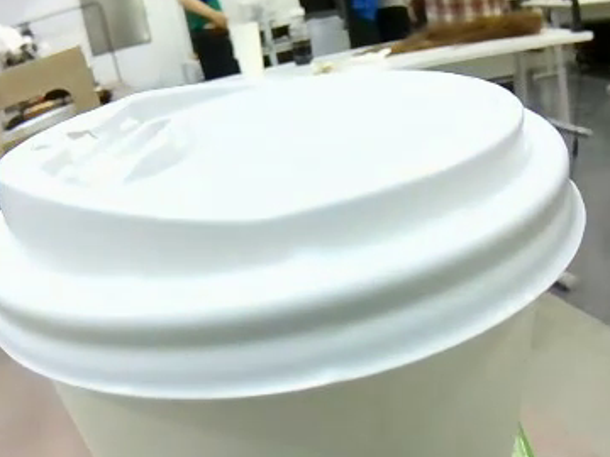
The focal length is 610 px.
- What is the distance between the camera and the spot at <83, 256>? Round it. Tell me briefly.
- 0.06 metres from the camera.
- Check the photo: how much farther is the spot at <451, 16> than the spot at <200, 239>? Round it. Answer in a sentence.
- My estimate is 2.18 metres.
- For the log: distance between the spot at <583, 258> and the spot at <83, 256>? Round it. Tell me briefly.
- Approximately 2.38 metres.
- depth of the spot at <605, 143>
Round it. Tell me briefly.
- Close to 3.38 metres.
- What's the depth to the spot at <187, 271>? Round it. Tell me briefly.
- Close to 0.06 metres.
- Can you measure the spot at <605, 143> to the spot at <451, 16>? Round it. Tell me briefly.
- 1.71 metres
- i need the depth for the spot at <5, 435>
Round it. Answer in a sentence.
- The depth is 0.37 metres.
